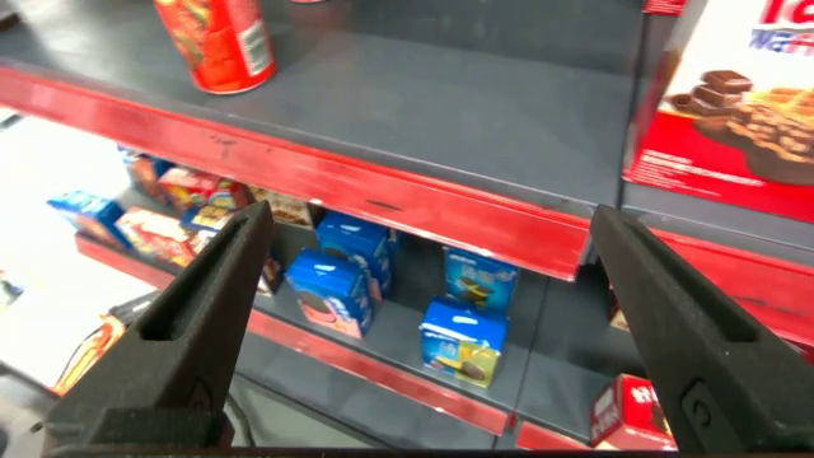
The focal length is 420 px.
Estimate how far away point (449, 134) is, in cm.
28.2
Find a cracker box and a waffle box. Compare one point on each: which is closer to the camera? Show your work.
Cracker box: pixel (462, 331), depth ≈ 49.3 cm
Waffle box: pixel (326, 279), depth ≈ 56.0 cm
Comparison: 49.3 < 56.0
Closer to the camera: cracker box
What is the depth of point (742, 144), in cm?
19.3
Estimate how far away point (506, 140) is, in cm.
27.4
